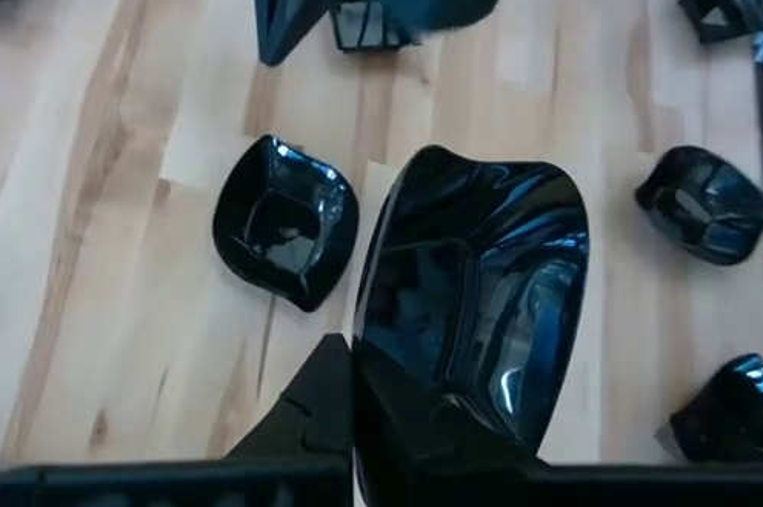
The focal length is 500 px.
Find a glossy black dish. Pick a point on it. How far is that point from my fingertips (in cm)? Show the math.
Where the fingertips would meet: at (356, 360), depth ≈ 11.0 cm
Glossy black dish: at (286, 214), depth ≈ 29.6 cm
Forward = object depth - fingertip depth = 29.6 - 11.0 = 18.6 cm
Right of the fingertips ≈ -2.4 cm
Down from the fingertips ≈ -5.4 cm
Distance = √(forward² + right² + down²) = √(18.6² + (-2.4)² + (-5.4)²) = 19.5 cm
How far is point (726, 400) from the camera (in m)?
0.30
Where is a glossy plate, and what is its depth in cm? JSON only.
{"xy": [479, 252], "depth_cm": 12.2}
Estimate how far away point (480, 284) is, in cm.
12.3
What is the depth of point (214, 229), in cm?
28.7
